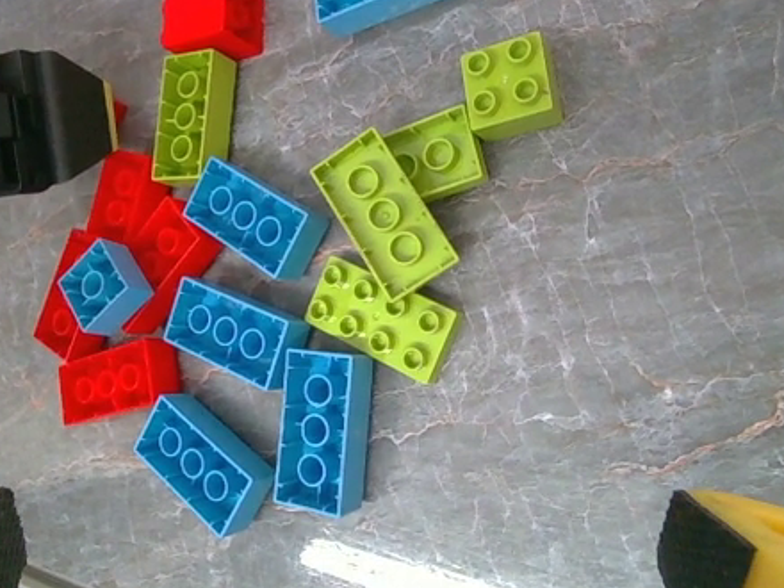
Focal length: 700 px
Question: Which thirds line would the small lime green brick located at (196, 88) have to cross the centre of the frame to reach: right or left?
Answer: Right

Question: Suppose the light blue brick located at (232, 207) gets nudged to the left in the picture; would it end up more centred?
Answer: No

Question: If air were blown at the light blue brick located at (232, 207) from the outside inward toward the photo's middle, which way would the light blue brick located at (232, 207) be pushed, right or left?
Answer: Right

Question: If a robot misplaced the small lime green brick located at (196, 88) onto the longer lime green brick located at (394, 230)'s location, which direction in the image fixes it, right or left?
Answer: Left

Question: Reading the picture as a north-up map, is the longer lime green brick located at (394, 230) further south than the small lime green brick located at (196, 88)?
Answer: Yes

